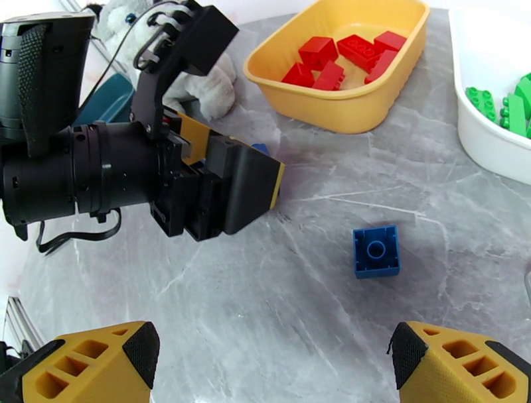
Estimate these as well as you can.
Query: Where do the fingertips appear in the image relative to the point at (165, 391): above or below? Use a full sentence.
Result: The fingertips appear above the point at (165, 391) in the image.
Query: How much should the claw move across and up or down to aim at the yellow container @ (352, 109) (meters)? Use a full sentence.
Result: Getting the TCP in line with the yellow container takes 0.065 metres right and 0.054 metres up.
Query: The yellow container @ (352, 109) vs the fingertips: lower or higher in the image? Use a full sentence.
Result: The yellow container @ (352, 109) is higher in the image.
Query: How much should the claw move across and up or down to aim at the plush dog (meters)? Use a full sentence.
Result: Getting the TCP in line with the plush dog takes 0.076 metres left and 0.063 metres up.
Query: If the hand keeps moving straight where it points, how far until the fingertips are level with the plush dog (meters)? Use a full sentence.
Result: Along the gripper's pointing direction, the plush dog lies ahead of the fingertips by 0.291 metres.
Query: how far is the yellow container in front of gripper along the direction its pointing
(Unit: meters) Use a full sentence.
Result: To be level with the yellow container, the gripper must still advance 0.171 metres.
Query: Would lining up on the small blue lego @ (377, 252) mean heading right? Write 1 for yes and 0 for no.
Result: 1
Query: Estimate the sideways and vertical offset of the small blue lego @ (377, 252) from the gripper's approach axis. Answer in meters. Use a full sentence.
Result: Aligning the claw with the small blue lego @ (377, 252) in the gripper's own frame takes 0.072 metres right and 0.032 metres down.
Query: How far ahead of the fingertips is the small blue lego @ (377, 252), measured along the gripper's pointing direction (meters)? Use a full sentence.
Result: Projected onto the approach axis, the distance from the fingertips to the small blue lego @ (377, 252) comes to 0.092 metres.
